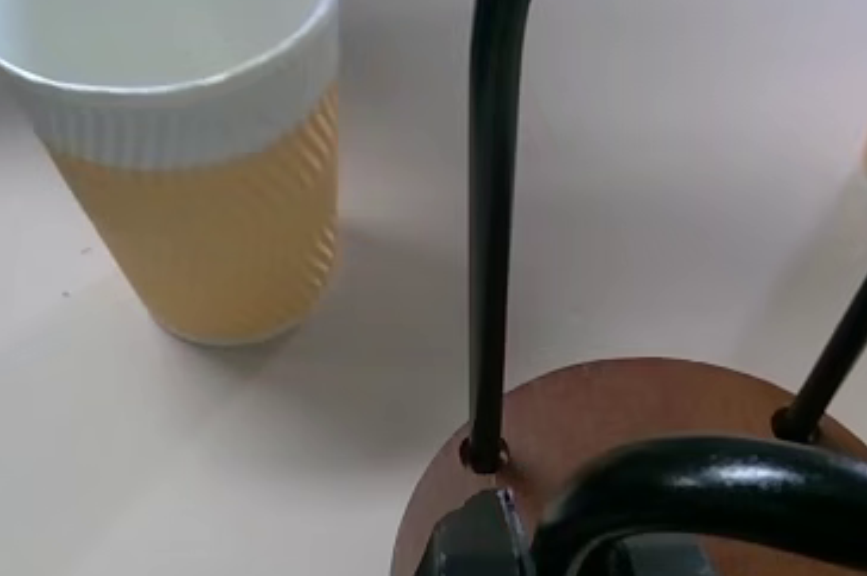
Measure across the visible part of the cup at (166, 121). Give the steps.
Actual size ≈ 6.7 cm
Edges: (69, 183), (337, 14)
Apparent size = sqrt((337 - 69)^2 + (183 - 14)^2) = 317 px
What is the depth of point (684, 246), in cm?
26.6
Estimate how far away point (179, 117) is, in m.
0.181
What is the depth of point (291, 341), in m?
0.249
